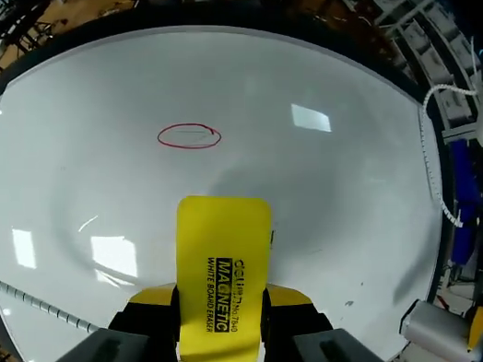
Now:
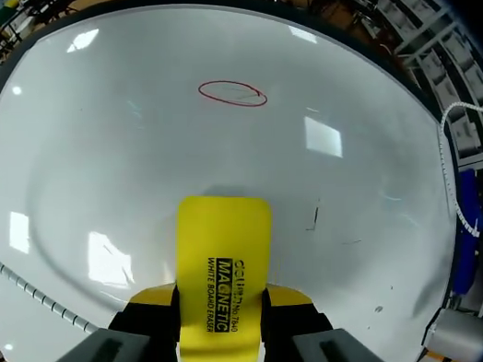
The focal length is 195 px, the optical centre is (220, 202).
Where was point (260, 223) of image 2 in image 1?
moved
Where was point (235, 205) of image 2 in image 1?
moved
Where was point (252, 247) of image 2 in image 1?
moved
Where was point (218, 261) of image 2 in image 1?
moved
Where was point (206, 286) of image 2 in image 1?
moved
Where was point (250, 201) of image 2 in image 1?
moved
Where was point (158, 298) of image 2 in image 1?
on the gripper
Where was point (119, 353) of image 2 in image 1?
on the gripper
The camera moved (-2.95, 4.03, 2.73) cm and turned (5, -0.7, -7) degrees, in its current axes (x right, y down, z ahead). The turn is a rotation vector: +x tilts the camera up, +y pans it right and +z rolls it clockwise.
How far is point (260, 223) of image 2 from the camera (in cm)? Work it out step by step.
Match in image 1: it moved, so can't triangulate
Estimated depth ~ 9.3 cm
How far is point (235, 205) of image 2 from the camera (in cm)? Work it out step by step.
Match in image 1: it moved, so can't triangulate
Estimated depth ~ 9.3 cm
